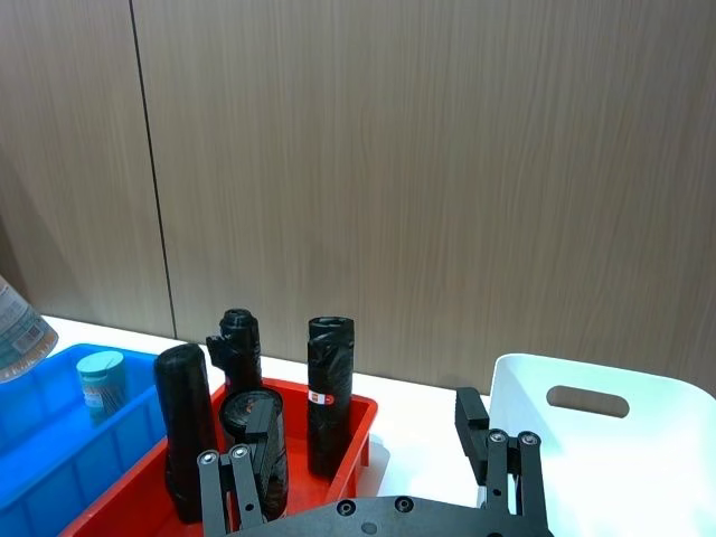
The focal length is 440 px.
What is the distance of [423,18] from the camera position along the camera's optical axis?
0.485 m

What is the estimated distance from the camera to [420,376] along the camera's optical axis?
631mm

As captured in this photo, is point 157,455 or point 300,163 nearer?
point 157,455

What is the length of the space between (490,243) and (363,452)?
11.25 inches

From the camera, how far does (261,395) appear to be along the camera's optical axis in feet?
0.876

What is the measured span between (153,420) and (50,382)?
0.516 ft

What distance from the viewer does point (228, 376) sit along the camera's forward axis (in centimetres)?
46.0

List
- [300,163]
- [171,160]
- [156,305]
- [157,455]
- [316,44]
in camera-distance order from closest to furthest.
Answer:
[157,455]
[316,44]
[300,163]
[171,160]
[156,305]

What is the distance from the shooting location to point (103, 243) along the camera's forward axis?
2.393 ft

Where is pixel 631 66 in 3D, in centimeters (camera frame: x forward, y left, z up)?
(43.6, -27.5, 20.2)

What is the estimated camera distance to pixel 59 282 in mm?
790

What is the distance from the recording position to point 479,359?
23.35 inches

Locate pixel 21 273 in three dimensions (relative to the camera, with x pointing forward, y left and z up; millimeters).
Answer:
(811, 621, -8)

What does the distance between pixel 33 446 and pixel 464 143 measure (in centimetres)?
60.7

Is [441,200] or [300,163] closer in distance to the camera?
[441,200]

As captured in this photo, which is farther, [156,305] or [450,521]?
[156,305]

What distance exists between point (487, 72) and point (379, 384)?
42.6 cm

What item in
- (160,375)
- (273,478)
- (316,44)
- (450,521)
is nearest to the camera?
(450,521)

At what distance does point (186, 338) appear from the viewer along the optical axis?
74.0cm

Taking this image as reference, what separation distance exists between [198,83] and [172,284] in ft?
1.029

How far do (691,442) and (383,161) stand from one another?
436mm

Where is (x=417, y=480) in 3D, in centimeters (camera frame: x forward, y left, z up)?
(46.0, -6.5, -22.2)

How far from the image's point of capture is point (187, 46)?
0.584m
